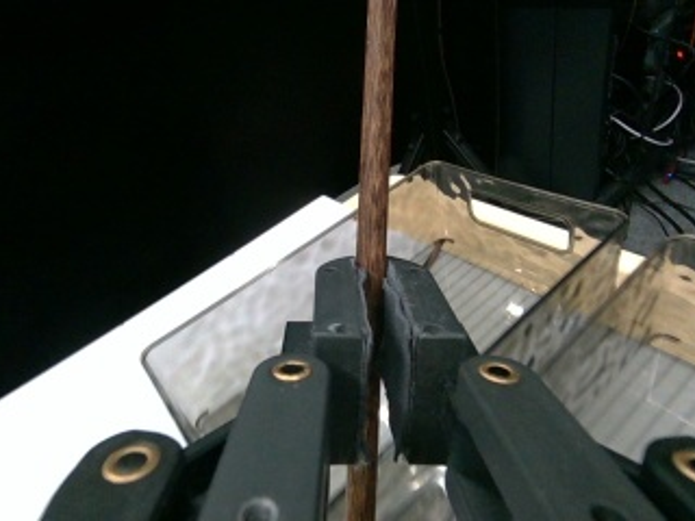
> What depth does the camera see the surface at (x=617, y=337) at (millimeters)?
262 millimeters.
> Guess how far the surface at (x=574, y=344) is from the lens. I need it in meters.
0.223 meters.
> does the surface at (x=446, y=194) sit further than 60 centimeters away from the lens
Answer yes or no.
No.
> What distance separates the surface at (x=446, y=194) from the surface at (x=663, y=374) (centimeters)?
18.9 centimeters.
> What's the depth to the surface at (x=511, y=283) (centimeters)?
36.0 centimeters.
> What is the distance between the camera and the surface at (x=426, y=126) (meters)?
1.359 meters.
